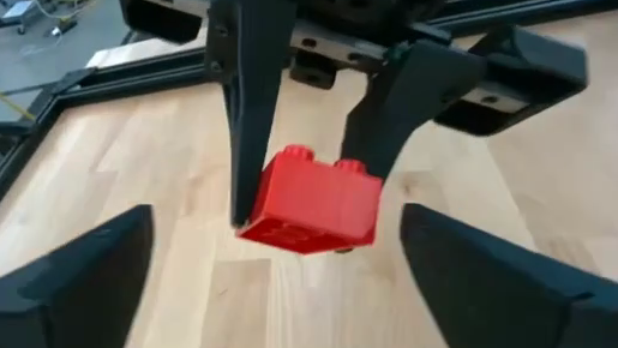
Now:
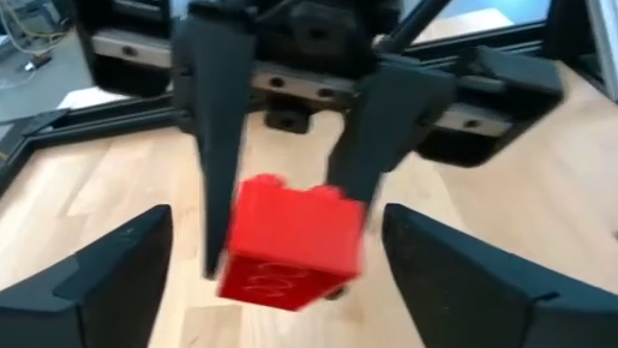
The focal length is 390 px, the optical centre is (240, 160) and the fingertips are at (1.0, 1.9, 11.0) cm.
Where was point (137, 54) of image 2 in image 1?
[173, 1]
